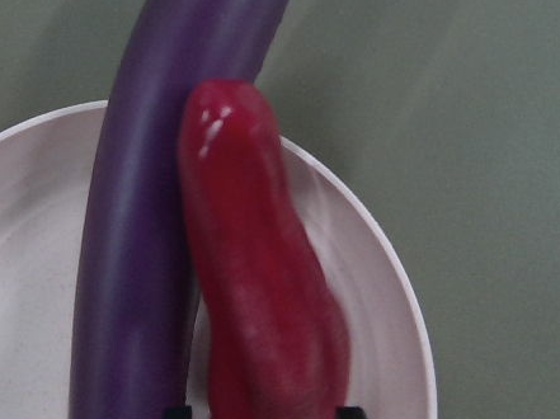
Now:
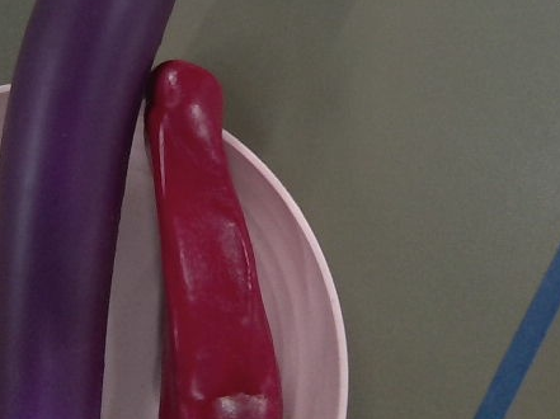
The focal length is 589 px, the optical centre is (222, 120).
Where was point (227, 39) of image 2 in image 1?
[314, 60]
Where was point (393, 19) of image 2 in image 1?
[490, 46]
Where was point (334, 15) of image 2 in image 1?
[428, 40]
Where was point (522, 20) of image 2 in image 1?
out of view
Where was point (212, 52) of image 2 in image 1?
[298, 73]
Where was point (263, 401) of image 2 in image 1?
out of view
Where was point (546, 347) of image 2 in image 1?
out of view
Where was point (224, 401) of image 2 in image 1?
out of view
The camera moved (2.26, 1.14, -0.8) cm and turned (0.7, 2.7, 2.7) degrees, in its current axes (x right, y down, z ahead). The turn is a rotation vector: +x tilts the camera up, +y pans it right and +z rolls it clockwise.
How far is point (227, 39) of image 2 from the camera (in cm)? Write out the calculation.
In image 1: (314, 60)
Lens distortion: small
Corrected for the turn = (314, 60) rotated by (-0.7, -2.7, -2.7) degrees = (283, 64)
Shift in x = 283 - 227 = 56 px
Pixels from centre = 283 - 222 = 61 px
Depth = (focal length * move right - pixels from centre * move ahead) / shift = (589 * 2.26 - 61 * (-0.8)) / 56 = (1331.14 - (-48.8)) / 56 = 1379.94 / 56 = 24.6 cm
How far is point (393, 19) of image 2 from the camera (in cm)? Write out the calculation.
In image 1: (490, 46)
Lens distortion: small
Corrected for the turn = (490, 46) rotated by (-0.7, -2.7, -2.7) degrees = (453, 43)
Shift in x = 453 - 393 = 60 px
Pixels from centre = 453 - 222 = 231 px
Depth = (focal length * move right - pixels from centre * move ahead) / shift = (589 * 2.26 - 231 * (-0.8)) / 60 = (1331.14 - (-184.8)) / 60 = 1515.94 / 60 = 25.3 cm
